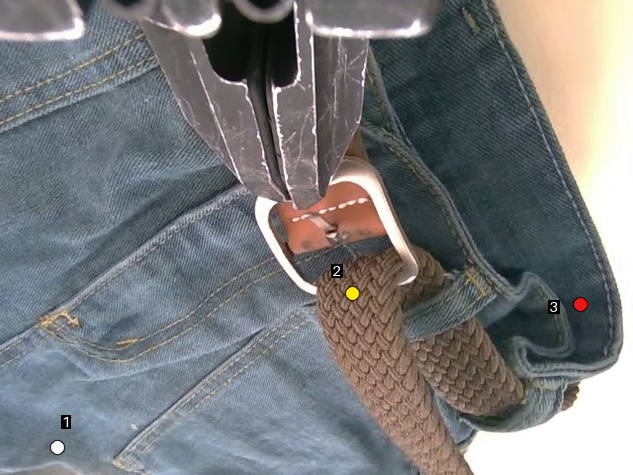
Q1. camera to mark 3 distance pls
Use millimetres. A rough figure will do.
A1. 147

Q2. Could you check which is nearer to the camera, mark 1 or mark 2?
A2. mark 2

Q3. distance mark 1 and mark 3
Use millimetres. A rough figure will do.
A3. 269

